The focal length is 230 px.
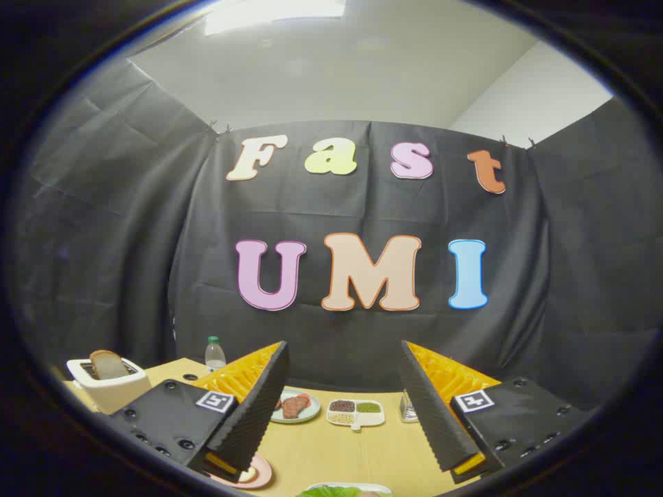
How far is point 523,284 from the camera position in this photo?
2.230ft

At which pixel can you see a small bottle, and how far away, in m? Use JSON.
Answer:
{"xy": [215, 354], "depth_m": 0.530}

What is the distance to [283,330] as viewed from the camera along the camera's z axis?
30.36 inches

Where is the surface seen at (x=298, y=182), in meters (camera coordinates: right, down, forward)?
(-0.145, -0.326, 0.935)

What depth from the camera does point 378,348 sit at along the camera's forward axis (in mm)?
714

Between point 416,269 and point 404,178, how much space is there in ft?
1.456

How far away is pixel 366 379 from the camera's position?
27.17 inches

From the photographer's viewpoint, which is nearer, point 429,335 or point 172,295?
point 429,335

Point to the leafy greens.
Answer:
(333, 491)

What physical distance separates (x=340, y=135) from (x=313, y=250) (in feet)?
2.237

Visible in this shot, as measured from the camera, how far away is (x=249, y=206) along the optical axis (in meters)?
0.932

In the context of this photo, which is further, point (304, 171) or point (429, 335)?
point (304, 171)

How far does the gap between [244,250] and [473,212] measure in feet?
3.158

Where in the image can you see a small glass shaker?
(409,408)

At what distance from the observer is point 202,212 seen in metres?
0.946

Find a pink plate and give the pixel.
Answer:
[264, 473]

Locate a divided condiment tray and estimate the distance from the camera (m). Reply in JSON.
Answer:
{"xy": [356, 412], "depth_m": 0.472}

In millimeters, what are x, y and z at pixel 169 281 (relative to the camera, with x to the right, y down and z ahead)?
(-737, 160, 820)

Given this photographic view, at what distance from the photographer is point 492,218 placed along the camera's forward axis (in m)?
0.788

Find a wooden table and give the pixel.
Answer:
(346, 451)

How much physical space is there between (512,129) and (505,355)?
162.8cm

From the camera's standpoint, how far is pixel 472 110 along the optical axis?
144.2cm

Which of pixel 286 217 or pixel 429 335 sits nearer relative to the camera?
pixel 429 335
